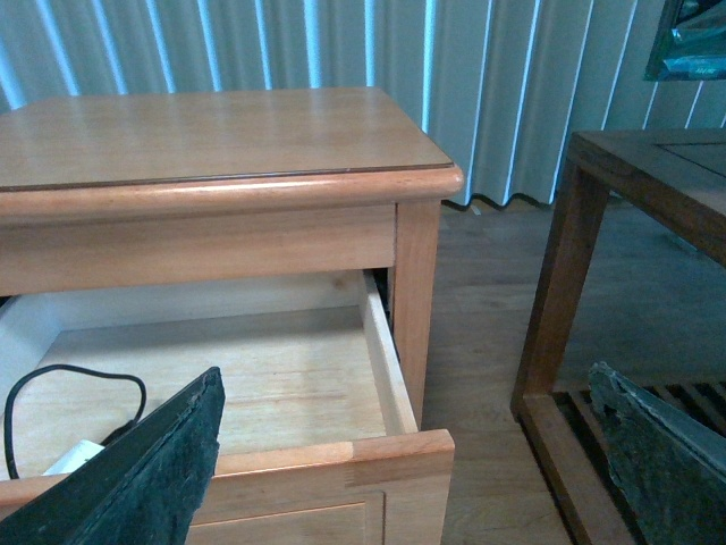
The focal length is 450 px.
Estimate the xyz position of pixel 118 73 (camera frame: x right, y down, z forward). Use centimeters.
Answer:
(-65.0, -54.4, 118.5)

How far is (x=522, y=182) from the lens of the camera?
1588mm

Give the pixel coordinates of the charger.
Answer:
(74, 458)

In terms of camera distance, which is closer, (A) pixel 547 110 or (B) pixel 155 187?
(B) pixel 155 187

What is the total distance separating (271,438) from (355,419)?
73mm

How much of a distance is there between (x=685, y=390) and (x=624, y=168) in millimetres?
524

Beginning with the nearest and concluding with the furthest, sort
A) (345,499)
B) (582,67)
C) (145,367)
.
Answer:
1. (345,499)
2. (145,367)
3. (582,67)

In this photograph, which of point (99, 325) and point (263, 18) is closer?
point (99, 325)

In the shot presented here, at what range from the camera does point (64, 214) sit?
324 millimetres

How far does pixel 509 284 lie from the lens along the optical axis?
116.8 cm

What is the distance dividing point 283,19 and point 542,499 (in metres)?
1.253

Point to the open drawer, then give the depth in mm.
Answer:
(380,353), 386 mm

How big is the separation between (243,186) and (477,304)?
0.842 metres

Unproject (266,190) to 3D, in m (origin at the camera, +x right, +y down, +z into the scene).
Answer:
(-0.074, -0.066, 0.340)

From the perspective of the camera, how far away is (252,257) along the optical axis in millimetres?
376

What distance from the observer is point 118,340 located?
1.592 feet

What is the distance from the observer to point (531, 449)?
72.9cm

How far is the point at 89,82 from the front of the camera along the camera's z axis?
117.6 centimetres

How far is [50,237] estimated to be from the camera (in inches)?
13.49
